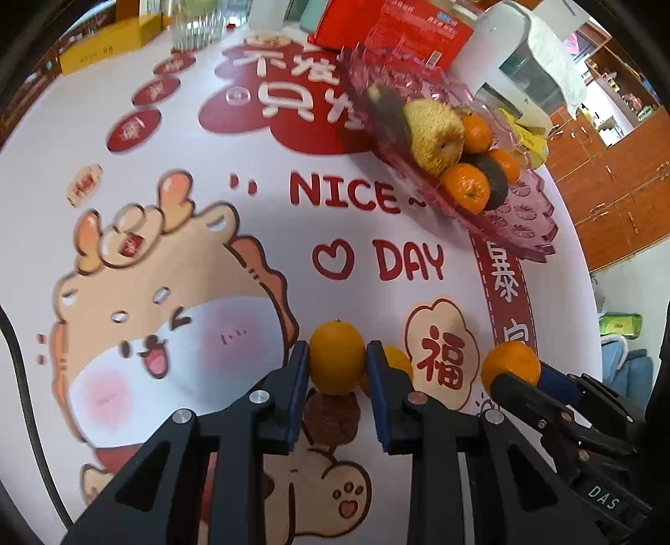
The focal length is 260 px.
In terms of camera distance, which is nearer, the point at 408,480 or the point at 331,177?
the point at 408,480

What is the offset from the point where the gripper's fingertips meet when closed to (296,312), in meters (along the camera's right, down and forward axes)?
(-0.022, -0.018, 0.022)

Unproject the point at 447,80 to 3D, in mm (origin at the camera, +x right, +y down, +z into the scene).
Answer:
(149, -266, 232)

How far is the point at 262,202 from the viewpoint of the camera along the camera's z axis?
0.166 m

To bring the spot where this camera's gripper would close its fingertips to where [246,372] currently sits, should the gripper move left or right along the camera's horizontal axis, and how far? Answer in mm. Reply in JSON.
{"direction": "left", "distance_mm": 48}

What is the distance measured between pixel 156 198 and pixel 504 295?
1.053 feet

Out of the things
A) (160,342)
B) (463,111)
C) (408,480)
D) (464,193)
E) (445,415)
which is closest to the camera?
(445,415)

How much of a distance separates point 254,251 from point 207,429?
4.39 inches

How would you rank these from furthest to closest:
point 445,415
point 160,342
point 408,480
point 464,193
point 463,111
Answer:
point 463,111 → point 464,193 → point 408,480 → point 160,342 → point 445,415

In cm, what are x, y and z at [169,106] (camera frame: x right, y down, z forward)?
(-15.6, -16.9, 16.3)

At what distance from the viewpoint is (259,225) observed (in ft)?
0.527

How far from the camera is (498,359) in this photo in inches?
4.77

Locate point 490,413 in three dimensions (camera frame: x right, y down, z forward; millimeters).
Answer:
(51, 42, 65)

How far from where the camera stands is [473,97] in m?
0.241

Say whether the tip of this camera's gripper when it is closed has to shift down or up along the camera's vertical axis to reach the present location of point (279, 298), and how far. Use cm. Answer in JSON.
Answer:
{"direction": "up", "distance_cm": 2.6}

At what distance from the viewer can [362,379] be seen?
0.123m

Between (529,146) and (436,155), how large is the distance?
377mm

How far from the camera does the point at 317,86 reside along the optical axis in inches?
9.08

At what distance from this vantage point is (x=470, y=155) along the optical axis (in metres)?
0.201

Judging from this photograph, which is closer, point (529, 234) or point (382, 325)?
point (382, 325)

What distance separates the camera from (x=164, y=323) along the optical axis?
0.406ft

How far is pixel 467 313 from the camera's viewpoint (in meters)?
0.200

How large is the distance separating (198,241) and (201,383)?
0.085m

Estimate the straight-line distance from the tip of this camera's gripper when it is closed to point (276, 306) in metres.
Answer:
0.044

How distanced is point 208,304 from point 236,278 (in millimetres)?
23

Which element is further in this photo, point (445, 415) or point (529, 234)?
point (529, 234)

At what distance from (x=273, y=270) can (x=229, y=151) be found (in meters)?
0.104
